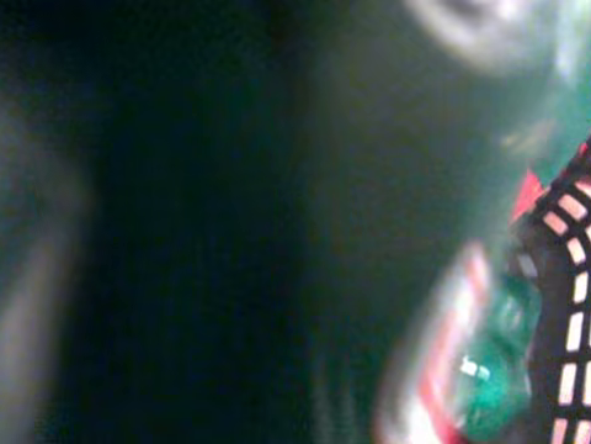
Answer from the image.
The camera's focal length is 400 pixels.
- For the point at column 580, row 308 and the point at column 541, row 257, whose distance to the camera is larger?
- Farther: the point at column 541, row 257
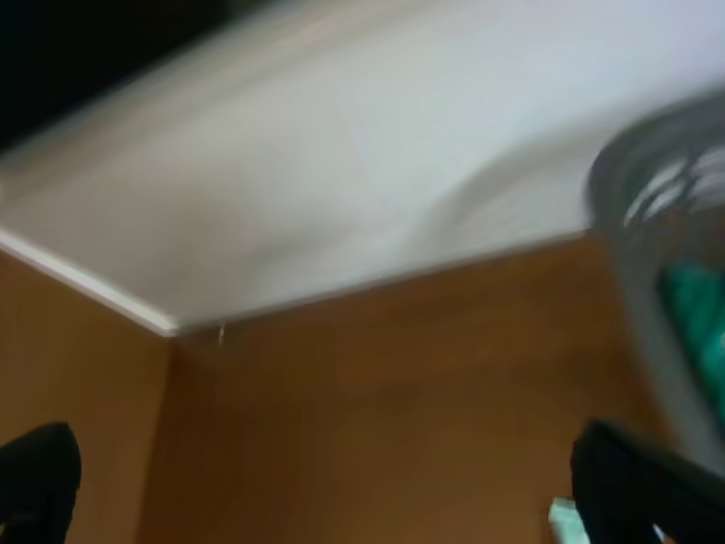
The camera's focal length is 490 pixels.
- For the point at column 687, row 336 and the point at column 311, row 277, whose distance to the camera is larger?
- Farther: the point at column 311, row 277
